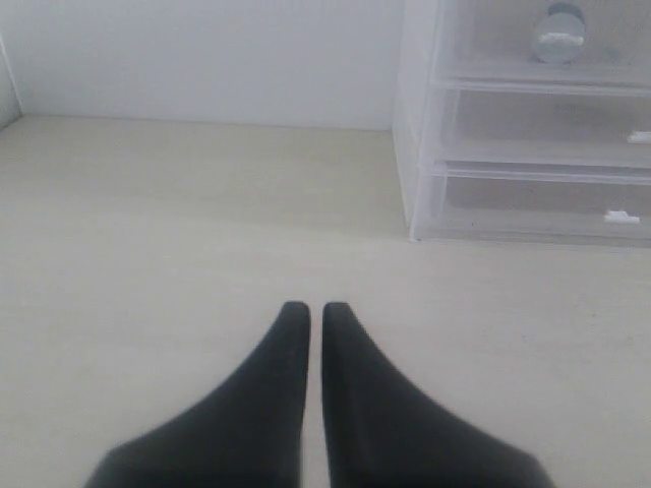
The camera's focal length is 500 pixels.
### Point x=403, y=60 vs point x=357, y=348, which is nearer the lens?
point x=357, y=348

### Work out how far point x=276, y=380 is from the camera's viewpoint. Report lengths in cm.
approximately 7.7 cm

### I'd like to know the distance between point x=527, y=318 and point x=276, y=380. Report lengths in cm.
approximately 35.1 cm

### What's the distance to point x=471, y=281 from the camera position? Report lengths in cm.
approximately 42.0 cm

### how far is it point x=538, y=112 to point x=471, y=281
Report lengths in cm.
approximately 14.5 cm

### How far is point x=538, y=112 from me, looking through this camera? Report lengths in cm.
approximately 39.6 cm

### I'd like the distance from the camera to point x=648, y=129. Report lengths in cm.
approximately 39.8 cm

